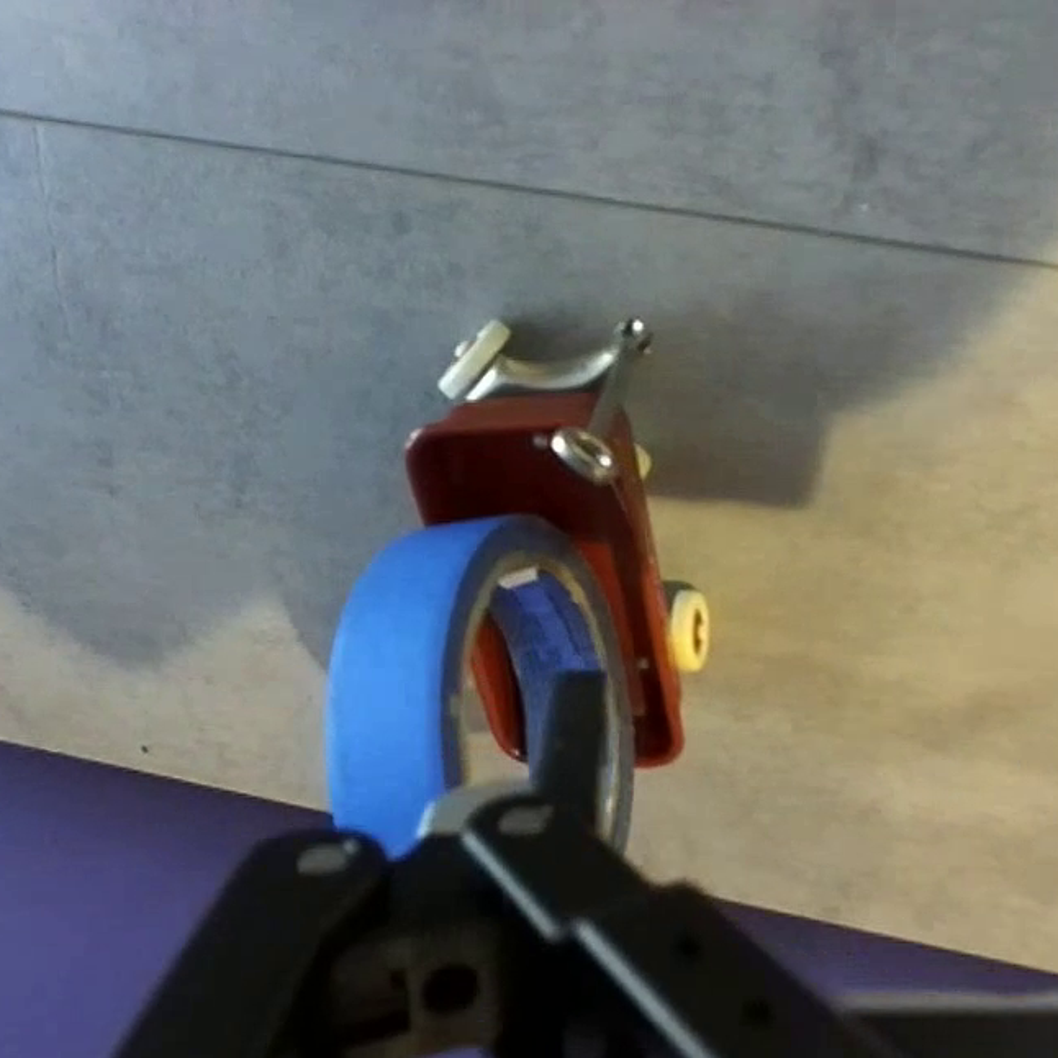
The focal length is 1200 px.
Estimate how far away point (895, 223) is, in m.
0.247
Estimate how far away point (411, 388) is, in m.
0.297
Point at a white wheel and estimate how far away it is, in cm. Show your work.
Pixel: (477, 354)
Endpoints: (442, 394), (503, 323)
Size in pixels = sqrt((503 - 442)^2 + (394 - 323)^2) = 94 px
Real size ≈ 2.2 cm
Distance from the camera = focal length * real size / size in pixels = 1200 * 2.2 / 94 = 28.1 cm
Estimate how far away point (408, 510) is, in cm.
32.0
